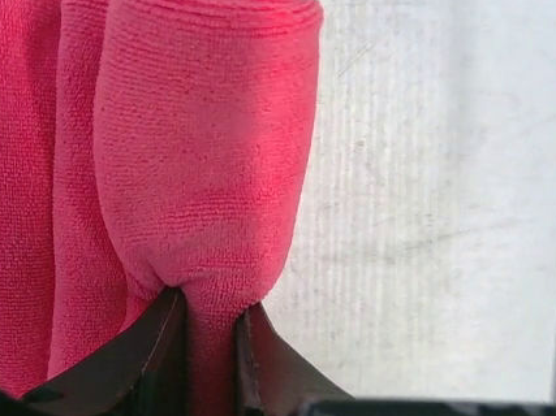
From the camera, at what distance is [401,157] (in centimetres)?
20.7

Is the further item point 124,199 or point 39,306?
point 39,306

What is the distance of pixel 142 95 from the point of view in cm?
11.2

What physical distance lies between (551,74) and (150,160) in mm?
198

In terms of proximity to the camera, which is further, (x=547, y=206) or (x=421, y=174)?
(x=547, y=206)

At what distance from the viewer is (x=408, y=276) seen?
0.215m

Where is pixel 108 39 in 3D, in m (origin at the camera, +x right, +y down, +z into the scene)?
(-0.038, -0.037, 0.113)

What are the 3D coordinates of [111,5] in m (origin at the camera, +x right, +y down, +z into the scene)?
(-0.036, -0.044, 0.111)

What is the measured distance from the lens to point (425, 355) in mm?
225

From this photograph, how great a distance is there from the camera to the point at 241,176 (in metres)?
0.117

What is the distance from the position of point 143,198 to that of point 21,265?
0.048m

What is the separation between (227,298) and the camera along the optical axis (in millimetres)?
122

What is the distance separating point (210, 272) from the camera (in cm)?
12.0

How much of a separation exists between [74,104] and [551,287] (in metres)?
0.234

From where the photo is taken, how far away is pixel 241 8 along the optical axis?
10.7 centimetres

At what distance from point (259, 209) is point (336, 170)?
0.260 ft

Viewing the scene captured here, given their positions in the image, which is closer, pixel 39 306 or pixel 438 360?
pixel 39 306

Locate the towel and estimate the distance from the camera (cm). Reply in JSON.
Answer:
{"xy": [205, 121], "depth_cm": 11.3}
